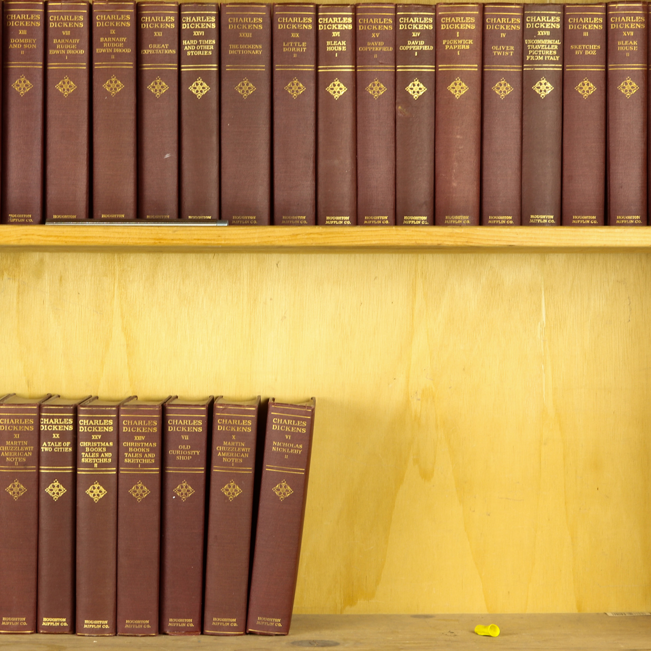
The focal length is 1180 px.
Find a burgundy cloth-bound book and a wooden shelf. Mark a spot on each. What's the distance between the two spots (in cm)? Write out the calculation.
Burgundy cloth-bound book: at (184, 513), depth ≈ 101.6 cm
Wooden shelf: at (341, 636), depth ≈ 104.4 cm
Difference across the image ≈ 17.9 cm
Depth difference = 104.4 − 101.6 = 2.8 cm
Total distance = √(difference across the image² + depth difference²) = √(17.9² + 2.8²) = 18.1 cm
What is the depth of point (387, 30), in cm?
101.3
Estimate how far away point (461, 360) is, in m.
1.121
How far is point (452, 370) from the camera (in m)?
1.121
